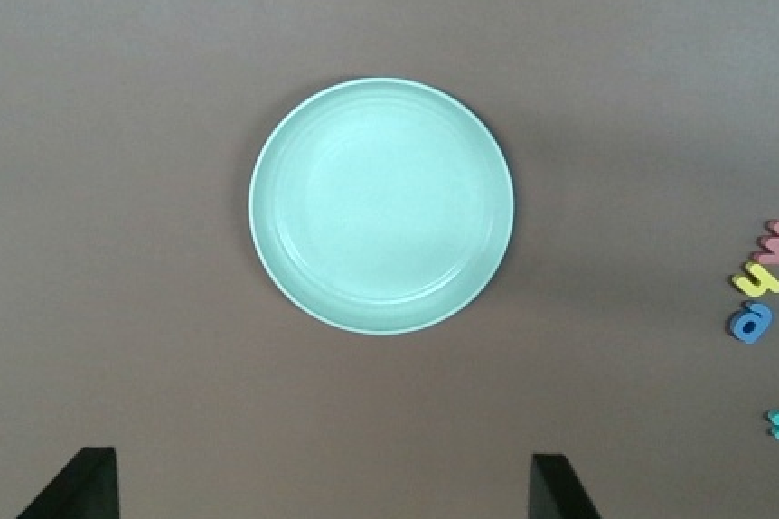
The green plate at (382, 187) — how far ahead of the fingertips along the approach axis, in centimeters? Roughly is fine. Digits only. 39
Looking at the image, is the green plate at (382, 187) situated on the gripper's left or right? right
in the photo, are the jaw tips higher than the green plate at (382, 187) no
